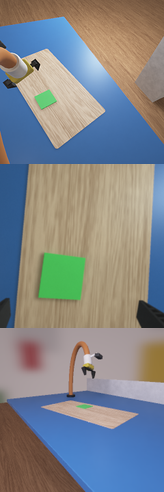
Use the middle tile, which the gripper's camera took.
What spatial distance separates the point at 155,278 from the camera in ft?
1.451

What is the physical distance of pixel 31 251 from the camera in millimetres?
328

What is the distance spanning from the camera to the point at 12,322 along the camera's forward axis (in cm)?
31.3

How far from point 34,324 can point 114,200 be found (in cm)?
32.2

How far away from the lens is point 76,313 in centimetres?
36.0

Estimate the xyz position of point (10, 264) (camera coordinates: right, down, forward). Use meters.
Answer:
(-0.139, 0.035, 0.314)

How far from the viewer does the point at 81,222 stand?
1.214ft

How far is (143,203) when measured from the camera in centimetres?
43.3

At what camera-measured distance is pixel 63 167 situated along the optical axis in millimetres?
358

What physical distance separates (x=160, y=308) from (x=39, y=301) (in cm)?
30.9

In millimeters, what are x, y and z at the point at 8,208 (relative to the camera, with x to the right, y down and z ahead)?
(-143, -72, 316)

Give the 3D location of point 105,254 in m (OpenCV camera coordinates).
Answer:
(0.053, 0.019, 0.390)

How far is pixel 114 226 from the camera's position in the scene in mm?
401

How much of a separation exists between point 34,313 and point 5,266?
110mm

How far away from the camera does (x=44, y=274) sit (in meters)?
0.332

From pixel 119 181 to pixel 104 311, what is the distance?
30.2cm
